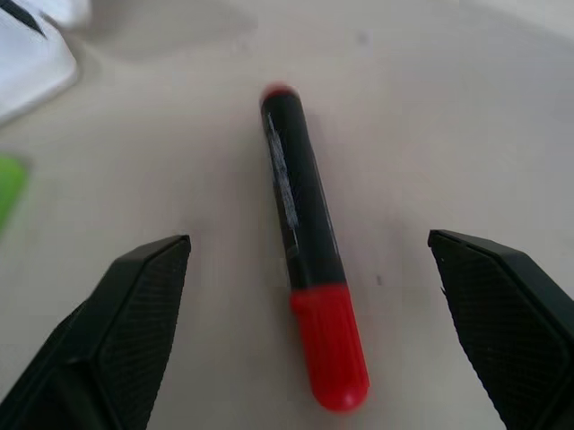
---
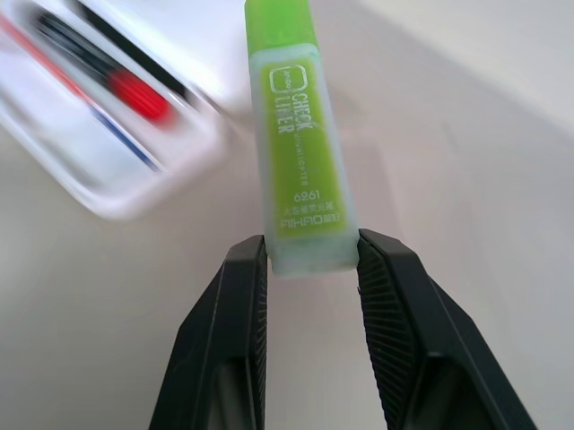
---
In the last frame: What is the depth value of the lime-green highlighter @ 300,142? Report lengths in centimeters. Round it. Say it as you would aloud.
Ten centimetres.
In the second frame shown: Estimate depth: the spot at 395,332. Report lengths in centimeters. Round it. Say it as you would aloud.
Seven centimetres.
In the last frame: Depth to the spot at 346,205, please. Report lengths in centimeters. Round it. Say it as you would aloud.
Nine centimetres.
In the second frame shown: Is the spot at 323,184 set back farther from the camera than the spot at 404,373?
Yes.
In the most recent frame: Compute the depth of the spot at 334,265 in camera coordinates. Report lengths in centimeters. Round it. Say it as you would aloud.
Nine centimetres.
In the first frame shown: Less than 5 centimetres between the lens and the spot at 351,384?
No.
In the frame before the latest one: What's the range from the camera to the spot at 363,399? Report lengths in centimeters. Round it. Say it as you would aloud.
Ten centimetres.
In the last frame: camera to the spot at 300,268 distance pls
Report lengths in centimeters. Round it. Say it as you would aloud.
Nine centimetres.
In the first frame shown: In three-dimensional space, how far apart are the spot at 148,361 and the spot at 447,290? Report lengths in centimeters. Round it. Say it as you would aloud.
Seven centimetres.
